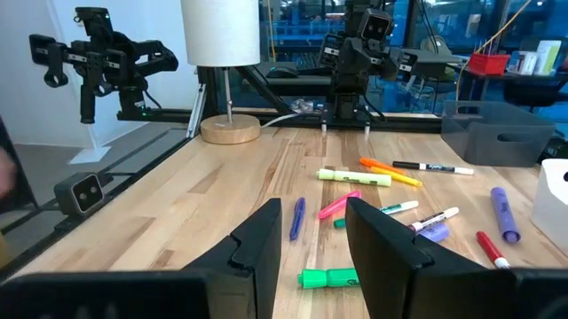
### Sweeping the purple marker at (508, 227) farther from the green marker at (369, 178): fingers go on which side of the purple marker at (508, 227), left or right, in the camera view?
Left

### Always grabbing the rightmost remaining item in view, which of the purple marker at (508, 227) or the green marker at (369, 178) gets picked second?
The green marker

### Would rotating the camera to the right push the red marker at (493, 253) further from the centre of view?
No

